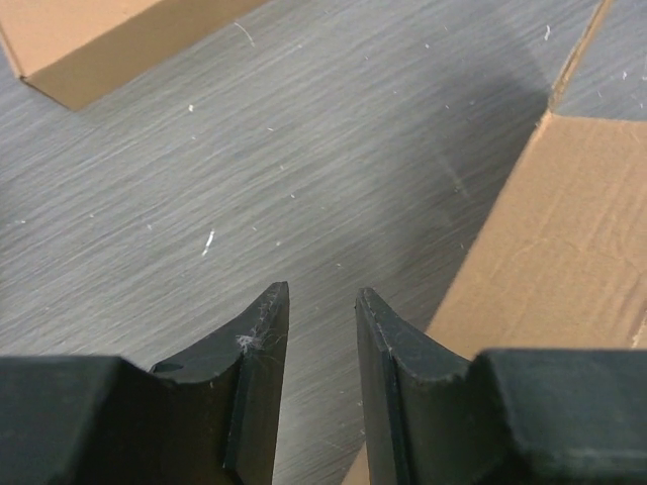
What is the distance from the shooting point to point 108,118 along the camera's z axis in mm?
358

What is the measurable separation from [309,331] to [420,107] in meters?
0.21

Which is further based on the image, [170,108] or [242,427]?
[170,108]

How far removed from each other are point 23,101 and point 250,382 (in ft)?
1.39

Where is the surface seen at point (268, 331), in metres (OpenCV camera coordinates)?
(-0.014, 0.022, 0.101)

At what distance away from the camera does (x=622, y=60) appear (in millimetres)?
329

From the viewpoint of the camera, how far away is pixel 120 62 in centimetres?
33.4

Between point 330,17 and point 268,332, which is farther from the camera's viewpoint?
point 330,17

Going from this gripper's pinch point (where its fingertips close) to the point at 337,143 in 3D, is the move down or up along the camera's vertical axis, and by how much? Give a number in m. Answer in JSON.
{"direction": "up", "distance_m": 0.103}

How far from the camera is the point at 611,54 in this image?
330mm

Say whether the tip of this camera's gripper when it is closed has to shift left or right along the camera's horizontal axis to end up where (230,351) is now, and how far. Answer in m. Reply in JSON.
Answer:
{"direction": "left", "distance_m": 0.018}

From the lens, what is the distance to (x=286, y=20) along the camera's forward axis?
354 millimetres

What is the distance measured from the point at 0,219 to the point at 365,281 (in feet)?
1.10

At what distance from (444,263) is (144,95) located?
0.999ft

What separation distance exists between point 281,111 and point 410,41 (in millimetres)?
128

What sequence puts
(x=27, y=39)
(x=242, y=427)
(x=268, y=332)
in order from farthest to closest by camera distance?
(x=27, y=39) → (x=268, y=332) → (x=242, y=427)

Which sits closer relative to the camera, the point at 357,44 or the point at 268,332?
the point at 268,332

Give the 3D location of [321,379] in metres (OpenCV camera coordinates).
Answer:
(-0.002, 0.111, 0.325)

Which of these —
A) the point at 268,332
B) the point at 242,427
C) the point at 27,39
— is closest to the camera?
the point at 242,427

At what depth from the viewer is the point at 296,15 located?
1.160ft

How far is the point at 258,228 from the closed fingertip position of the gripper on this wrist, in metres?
0.20

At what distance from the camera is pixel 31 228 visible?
0.35 meters

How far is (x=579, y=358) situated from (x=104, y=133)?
40.6cm

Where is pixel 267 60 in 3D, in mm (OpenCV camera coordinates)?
(-50, -164, 352)

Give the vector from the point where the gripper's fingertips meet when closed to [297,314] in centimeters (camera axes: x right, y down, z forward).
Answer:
(-2.0, 4.2, 18.1)

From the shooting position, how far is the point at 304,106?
1.134 feet

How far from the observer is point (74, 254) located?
0.35 meters
